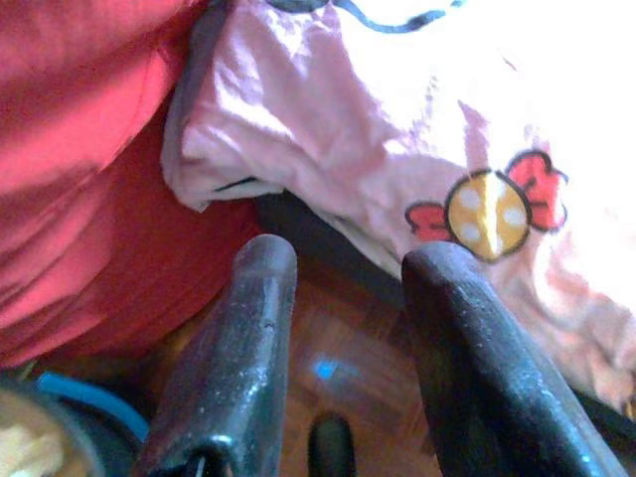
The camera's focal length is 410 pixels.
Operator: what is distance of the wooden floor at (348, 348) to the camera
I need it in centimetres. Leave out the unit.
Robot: 68.8
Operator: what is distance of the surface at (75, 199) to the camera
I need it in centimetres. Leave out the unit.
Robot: 31.3
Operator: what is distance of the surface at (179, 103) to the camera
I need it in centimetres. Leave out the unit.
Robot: 35.7
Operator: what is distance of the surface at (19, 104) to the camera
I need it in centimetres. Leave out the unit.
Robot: 19.4
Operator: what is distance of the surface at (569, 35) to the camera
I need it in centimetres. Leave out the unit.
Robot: 29.9
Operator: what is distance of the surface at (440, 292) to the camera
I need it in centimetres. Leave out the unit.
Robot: 7.6
